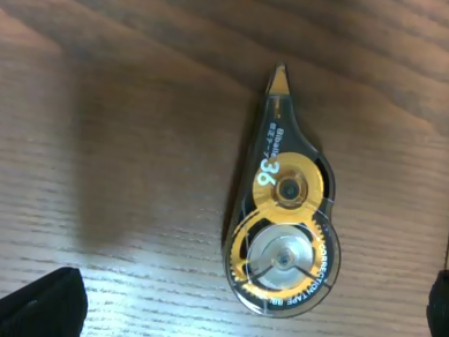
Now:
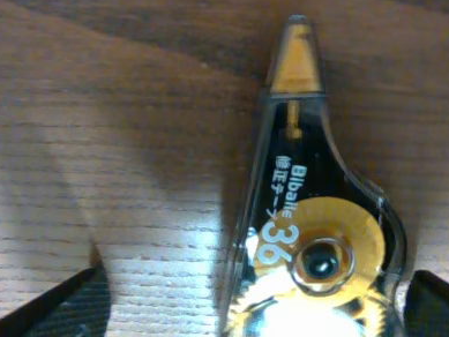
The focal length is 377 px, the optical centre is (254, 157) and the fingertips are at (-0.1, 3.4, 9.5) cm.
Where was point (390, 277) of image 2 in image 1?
[328, 202]
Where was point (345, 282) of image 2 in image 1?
[303, 203]
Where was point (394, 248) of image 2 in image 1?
[329, 186]
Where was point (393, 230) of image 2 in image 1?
[327, 174]
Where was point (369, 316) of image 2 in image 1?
[316, 228]
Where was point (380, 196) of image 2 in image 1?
[319, 154]
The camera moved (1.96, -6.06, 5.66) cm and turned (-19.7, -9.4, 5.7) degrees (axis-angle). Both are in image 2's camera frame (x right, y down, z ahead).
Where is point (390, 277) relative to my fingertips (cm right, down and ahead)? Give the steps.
In image 1: (328, 202)
Lens distortion: small
Corrected for the turn = (328, 202) rotated by (19.7, 9.4, -5.7) degrees = (396, 58)
Shift in y = 58 - 277 = -219 px
Pixels from centre = 58 - 157 = -99 px
Depth = (focal length * move down - pixels from centre * move ahead) / shift = (377 * (-6.06) - (-99) * 5.66) / (-219) = (-2284.62 - (-560.34)) / (-219) = -1724.28 / (-219) = 7.9 cm
Right of the camera = (x - centre x) * depth / focal length = (390 - 254) * 7.9 / 377 = 2.8 cm
Down from the camera = (y - centre y) * depth / focal length = (277 - 157) * 7.9 / 377 = 2.5 cm
From the fingertips = (right, down, depth) - fingertips = (2.8, 2.5, 7.9) - (-0.1, 3.4, 9.5) = (2.9, -0.9, -1.6) cm
Would the fingertips close on that exact spot? maybe
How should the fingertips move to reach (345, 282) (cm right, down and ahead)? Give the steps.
In image 1: (303, 203)
Lens distortion: small
Corrected for the turn = (303, 203) rotated by (19.7, 9.4, -5.7) degrees = (368, 62)
Shift in y = 62 - 282 = -220 px
Pixels from centre = 62 - 157 = -95 px
Depth = (focal length * move down - pixels from centre * move ahead) / shift = (377 * (-6.06) - (-95) * 5.66) / (-220) = (-2284.62 - (-537.7)) / (-220) = -1746.92 / (-220) = 7.9 cm
Right of the camera = (x - centre x) * depth / focal length = (345 - 254) * 7.9 / 377 = 1.9 cm
Down from the camera = (y - centre y) * depth / focal length = (282 - 157) * 7.9 / 377 = 2.6 cm
From the fingertips = (right, down, depth) - fingertips = (1.9, 2.6, 7.9) - (-0.1, 3.4, 9.5) = (2.0, -0.8, -1.6) cm
Would the fingertips close on that exact spot? maybe
